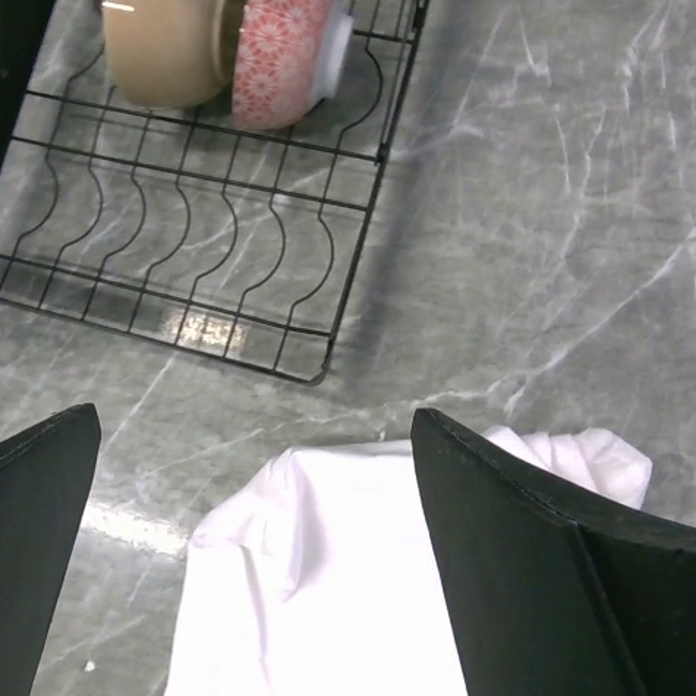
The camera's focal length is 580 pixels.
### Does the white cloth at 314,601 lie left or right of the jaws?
right

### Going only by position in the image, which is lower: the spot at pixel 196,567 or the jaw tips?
the spot at pixel 196,567

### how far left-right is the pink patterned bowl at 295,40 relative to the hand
0.016 metres to the right

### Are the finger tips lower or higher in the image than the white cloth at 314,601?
higher

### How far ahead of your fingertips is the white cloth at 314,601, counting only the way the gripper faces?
0.034 metres

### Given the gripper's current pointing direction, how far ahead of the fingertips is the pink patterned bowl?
0.260 metres

